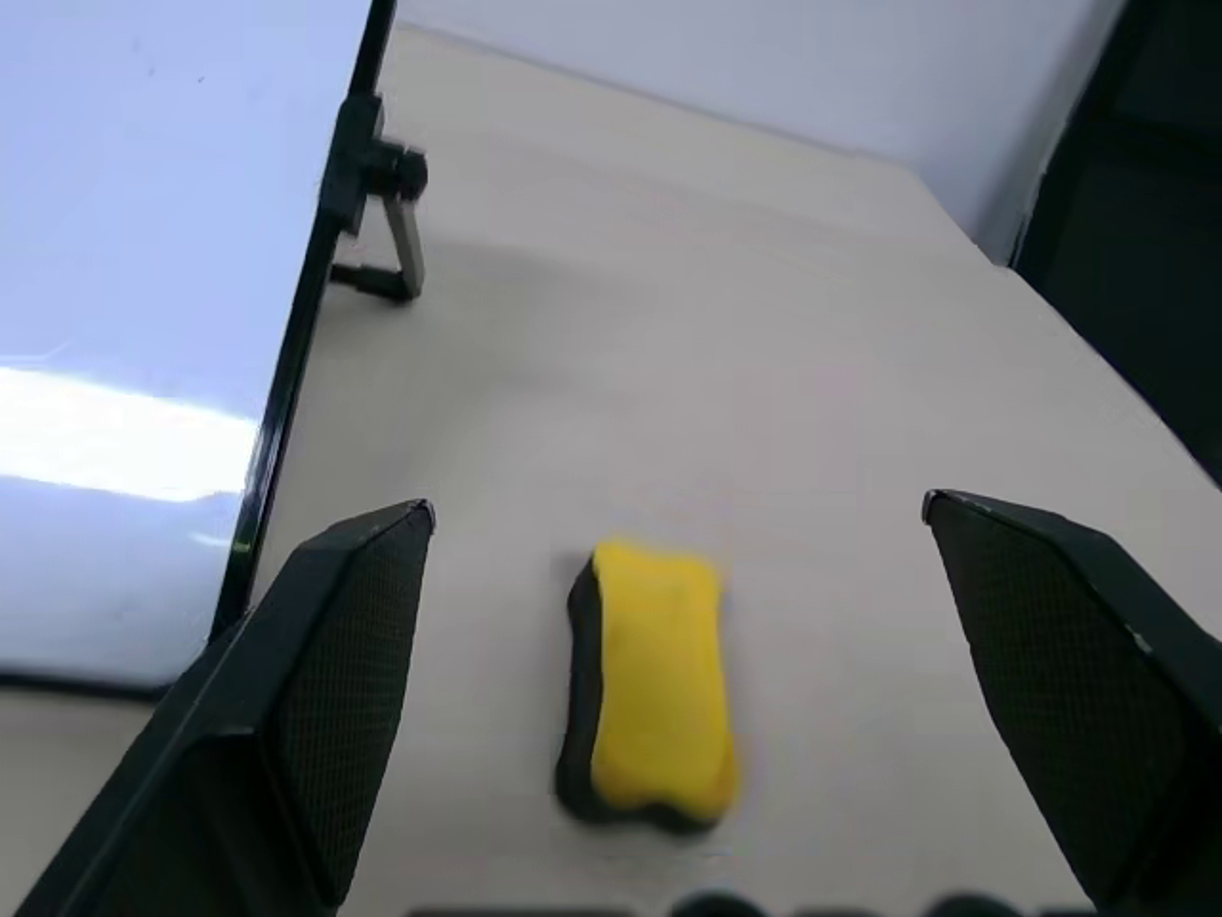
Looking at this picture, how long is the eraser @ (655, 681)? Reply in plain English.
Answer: around 7 cm
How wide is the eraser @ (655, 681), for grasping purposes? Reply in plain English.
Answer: It measures about 4 cm.
